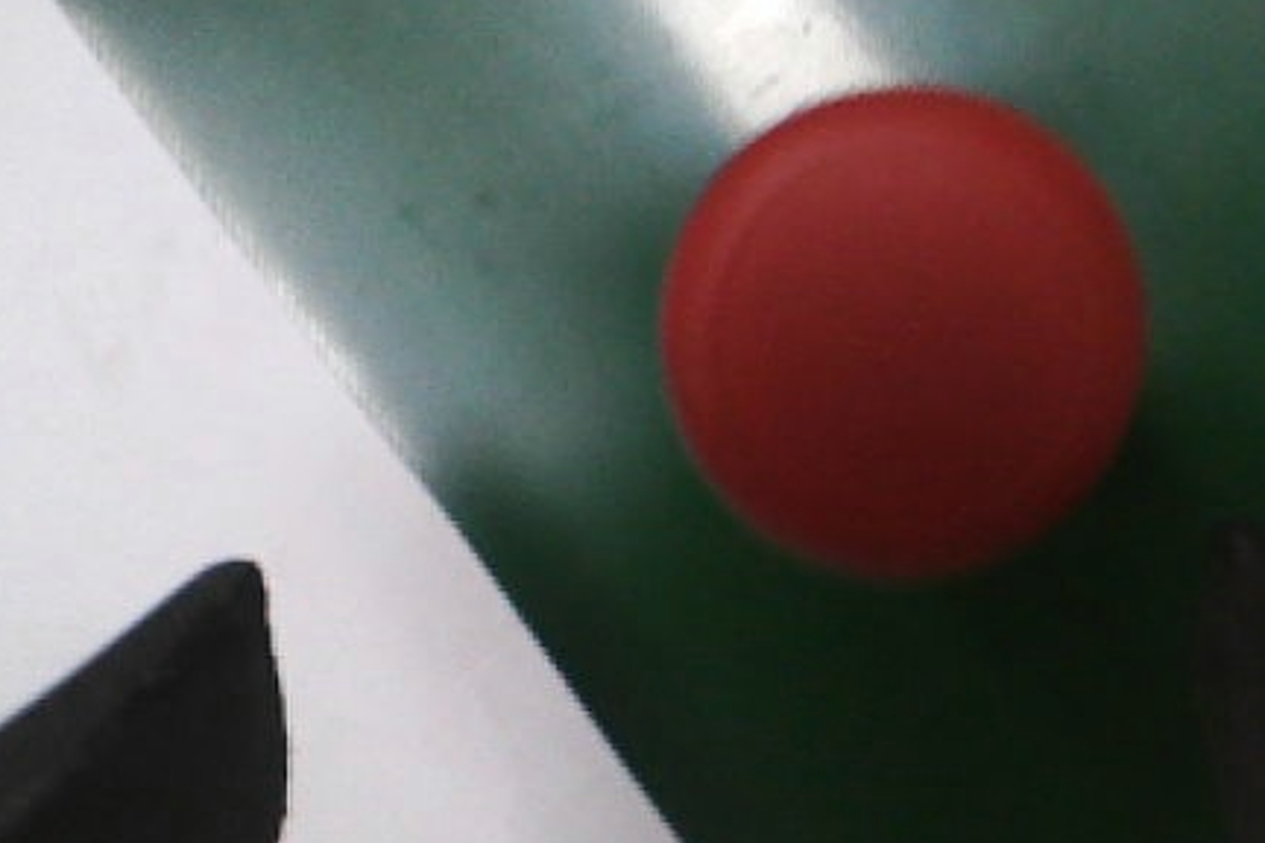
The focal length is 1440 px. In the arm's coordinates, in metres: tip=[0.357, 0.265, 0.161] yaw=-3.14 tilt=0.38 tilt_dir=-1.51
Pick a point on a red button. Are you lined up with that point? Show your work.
Red button: pixel (903, 311)
Where the gripper would land: (767, 514)
Offset right in the picture ≈ 0.012 m
Offset up in the picture ≈ 0.027 m
Picture right, in the arm's axes = (cos(yaw), sin(yaw)) = (cos(-3.14), sin(-3.14)) = (-1.000, -0.002)
Picture up, in the arm's axes = (-sin(yaw), cos(yaw)) = (0.002, -1.000)
Move = offset right × picture right + offset up × picture up = 0.012 × (-1.000, -0.002) + 0.027 × (0.002, -1.000) = (-0.012, -0.027) m
New position = tip + move = (0.357, 0.265) + (-0.012, -0.027) = (0.345, 0.238) m
Length of the move = √((-0.012)² + (-0.027)²) = 0.030 m
Lined up (within 0.02 m)? 0.030 ≥ 0.02, so no
